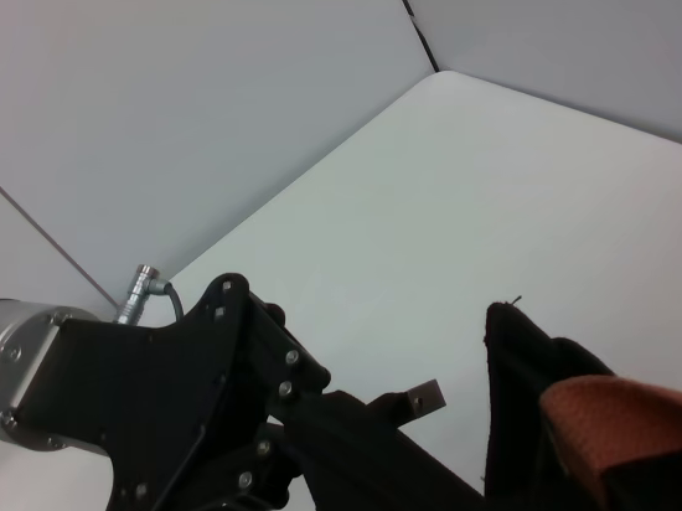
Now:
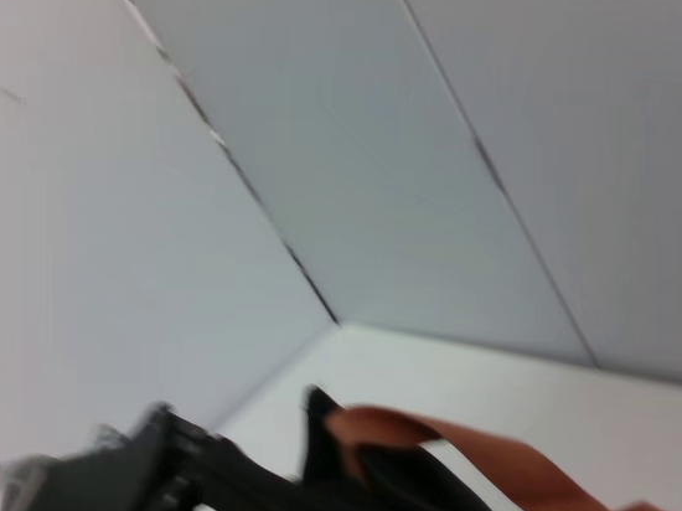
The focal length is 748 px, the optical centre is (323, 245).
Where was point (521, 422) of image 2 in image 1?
out of view
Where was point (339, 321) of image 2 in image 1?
[438, 69]
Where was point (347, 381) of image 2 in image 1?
[456, 154]
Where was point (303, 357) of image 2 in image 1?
[395, 113]
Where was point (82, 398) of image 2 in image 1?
[134, 149]
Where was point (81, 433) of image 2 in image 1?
[135, 188]
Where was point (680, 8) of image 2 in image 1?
out of view
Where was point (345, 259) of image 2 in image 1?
out of view
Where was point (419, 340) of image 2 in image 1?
[556, 109]
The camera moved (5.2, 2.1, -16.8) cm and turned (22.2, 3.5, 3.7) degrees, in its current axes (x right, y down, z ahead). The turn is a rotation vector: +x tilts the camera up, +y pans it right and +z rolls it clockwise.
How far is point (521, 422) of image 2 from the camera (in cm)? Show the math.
In image 1: out of view, so can't triangulate
Estimated depth ~ 59.9 cm
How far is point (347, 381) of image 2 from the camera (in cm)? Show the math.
In image 1: (456, 154)
Lens distortion: small
With the camera's turn undone = (456, 154) rotated by (-22.2, -3.5, -3.7) degrees = (415, 441)
Disparity in x = 415 - 347 = 68 px
Pixels from centre = 415 - 323 = 92 px
Depth = (focal length * move right - pixels from centre * move ahead) / disparity = (748 * 5.2 - 92 * (-16.8)) / 68 = (3889.6 - (-1545.6)) / 68 = 5435.2 / 68 = 79.9 cm
